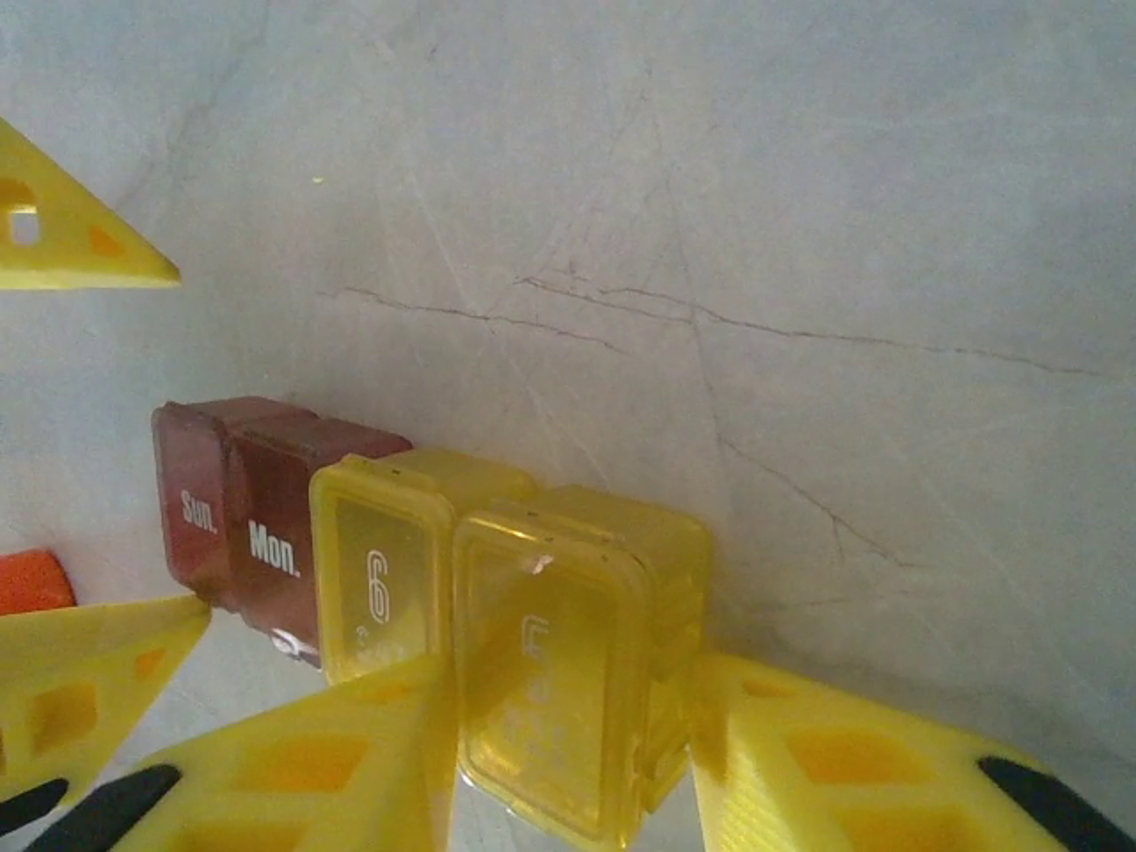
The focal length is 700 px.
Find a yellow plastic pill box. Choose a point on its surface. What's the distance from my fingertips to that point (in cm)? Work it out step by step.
Where the fingertips would meet: pixel (570, 691), depth ~ 9.3 cm
Yellow plastic pill box: pixel (577, 581), depth ~ 8.0 cm
Forward = object depth - fingertip depth = 8.0 - 9.3 = -1.3 cm
Right of the fingertips ~ 0.1 cm
Down from the fingertips ~ -1.8 cm
Straight-line distance = sqrt(forward**2 + right**2 + down**2) = sqrt((-1.3)**2 + 0.1**2 + (-1.8)**2) = 2.2 cm
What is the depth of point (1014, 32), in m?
0.07
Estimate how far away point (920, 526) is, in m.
0.08
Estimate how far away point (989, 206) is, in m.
0.07
